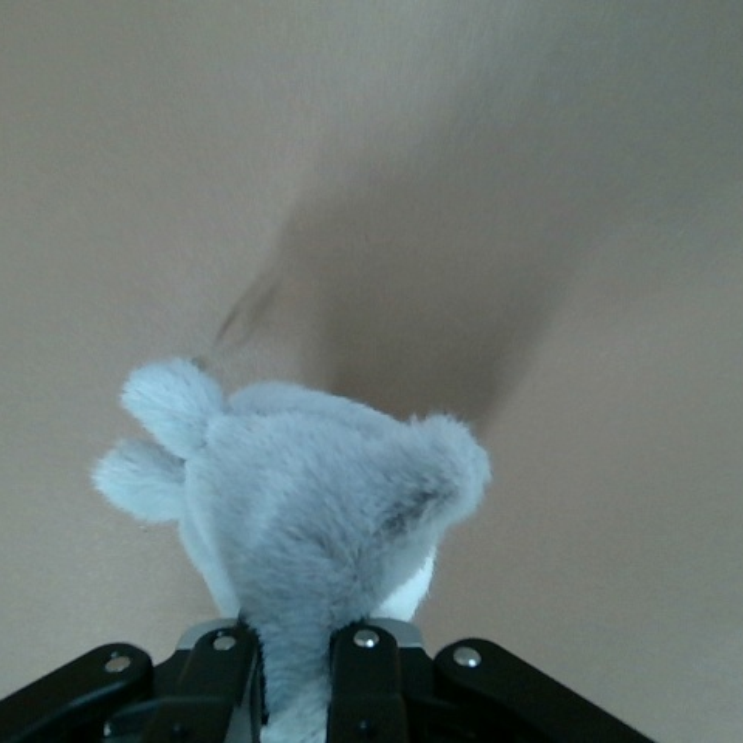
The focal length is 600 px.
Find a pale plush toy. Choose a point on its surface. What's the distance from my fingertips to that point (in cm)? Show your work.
Where the fingertips would meet: pixel (309, 592), depth ≈ 16.4 cm
Pale plush toy: pixel (311, 502), depth ≈ 13.6 cm
Ahead = object depth - fingertip depth = 13.6 - 16.4 = -2.8 cm
Right of the fingertips ≈ 0.3 cm
Down from the fingertips ≈ -3.1 cm
Straight-line distance = sqrt(ahead^2 + right^2 + down^2) = sqrt((-2.8)^2 + 0.3^2 + (-3.1)^2) = 4.2 cm
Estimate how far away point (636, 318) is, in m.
0.21
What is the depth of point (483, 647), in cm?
11.0
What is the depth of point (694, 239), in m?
0.20
